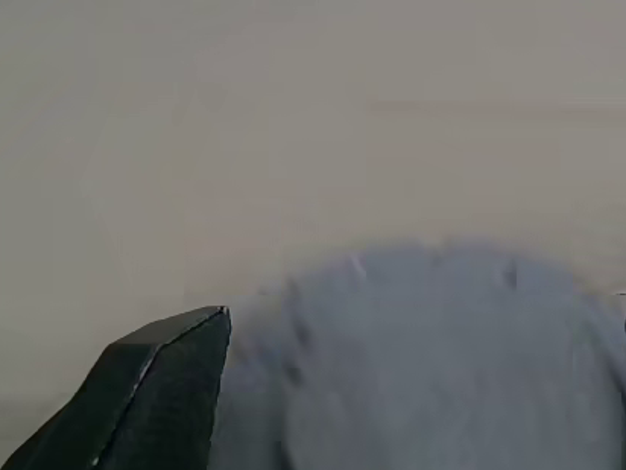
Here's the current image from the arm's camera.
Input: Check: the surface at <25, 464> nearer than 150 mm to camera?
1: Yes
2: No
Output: 1
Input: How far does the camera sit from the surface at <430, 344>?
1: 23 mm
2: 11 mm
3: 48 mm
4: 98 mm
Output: 4
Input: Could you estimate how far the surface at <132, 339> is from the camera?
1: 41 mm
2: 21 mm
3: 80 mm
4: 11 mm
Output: 3
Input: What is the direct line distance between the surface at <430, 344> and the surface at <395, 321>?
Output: 8 mm
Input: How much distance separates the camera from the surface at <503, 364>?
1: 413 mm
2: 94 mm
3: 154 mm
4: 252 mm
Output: 2
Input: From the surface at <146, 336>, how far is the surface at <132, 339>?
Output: 2 mm
